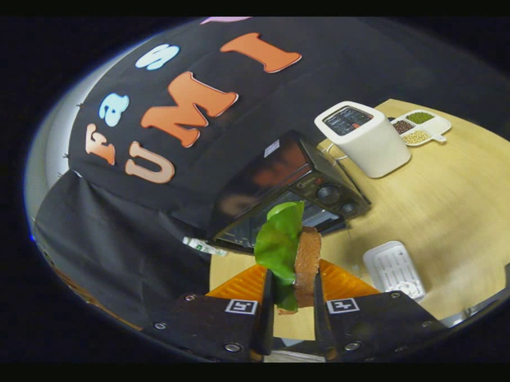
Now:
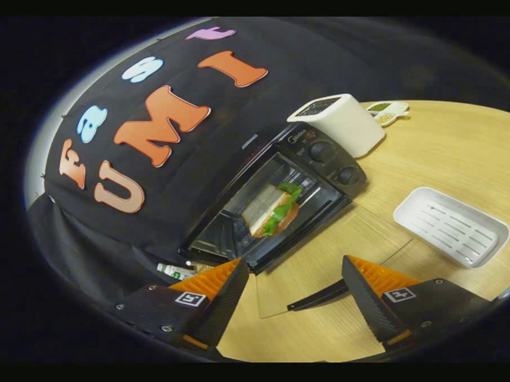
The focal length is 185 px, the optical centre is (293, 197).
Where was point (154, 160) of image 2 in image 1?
[183, 141]
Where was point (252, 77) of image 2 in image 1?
[283, 62]
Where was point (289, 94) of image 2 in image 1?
[323, 82]
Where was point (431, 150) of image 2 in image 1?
[438, 200]
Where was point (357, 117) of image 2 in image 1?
[384, 142]
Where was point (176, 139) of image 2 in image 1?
[204, 123]
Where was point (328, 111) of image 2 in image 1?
[354, 135]
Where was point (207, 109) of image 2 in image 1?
[234, 95]
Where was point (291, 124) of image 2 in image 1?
[304, 165]
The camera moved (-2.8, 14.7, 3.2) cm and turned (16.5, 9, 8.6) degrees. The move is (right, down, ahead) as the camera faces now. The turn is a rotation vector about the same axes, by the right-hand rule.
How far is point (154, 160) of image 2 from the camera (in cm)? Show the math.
In image 1: (183, 141)
Lens distortion: too large to triangulate
Depth ≈ 53.0 cm
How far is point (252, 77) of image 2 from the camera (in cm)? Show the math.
In image 1: (283, 62)
Lens distortion: too large to triangulate
Depth ≈ 50.0 cm
